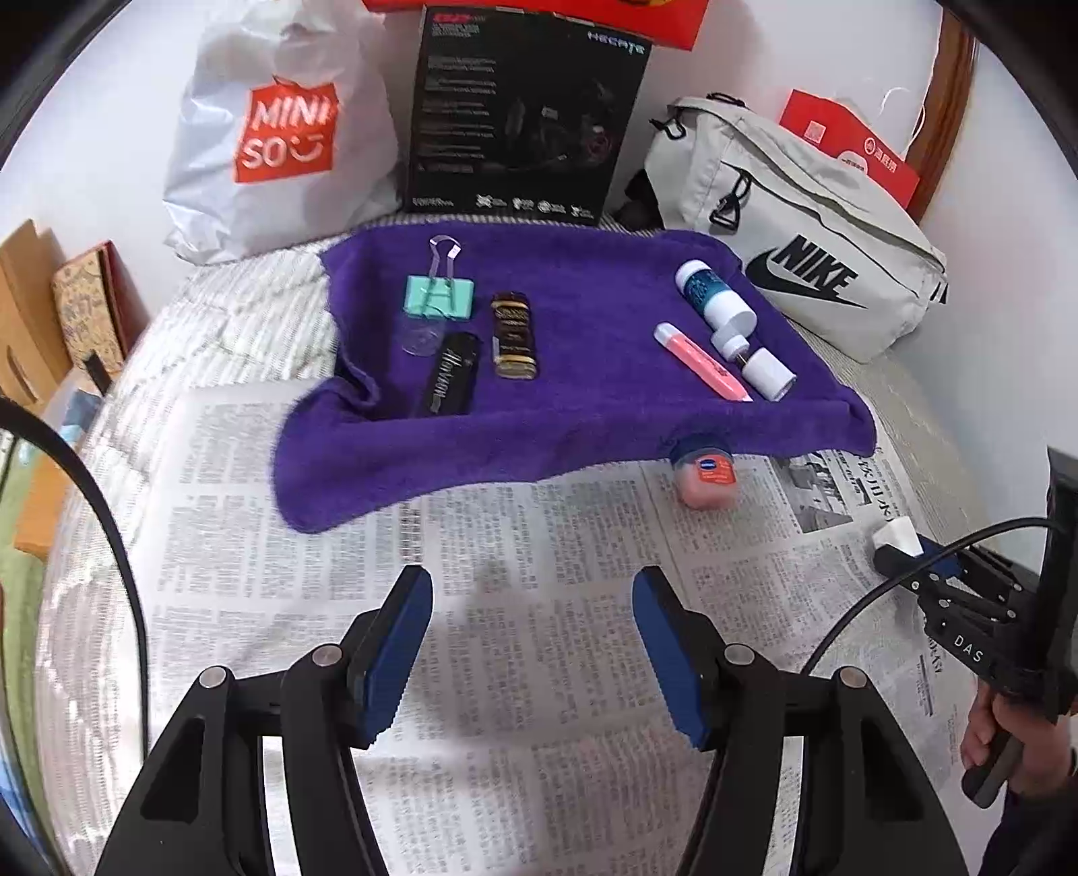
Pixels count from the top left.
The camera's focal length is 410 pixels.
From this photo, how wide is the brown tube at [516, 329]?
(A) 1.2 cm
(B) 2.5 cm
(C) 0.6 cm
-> (B)
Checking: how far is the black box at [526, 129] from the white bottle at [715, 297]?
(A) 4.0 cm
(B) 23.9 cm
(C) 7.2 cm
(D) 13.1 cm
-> (B)
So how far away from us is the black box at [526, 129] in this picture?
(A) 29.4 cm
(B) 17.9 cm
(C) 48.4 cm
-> (A)
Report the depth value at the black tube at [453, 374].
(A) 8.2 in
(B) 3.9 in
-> (A)
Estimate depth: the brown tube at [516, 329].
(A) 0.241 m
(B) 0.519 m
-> (A)
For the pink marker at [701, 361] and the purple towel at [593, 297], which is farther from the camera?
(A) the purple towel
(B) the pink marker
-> (A)
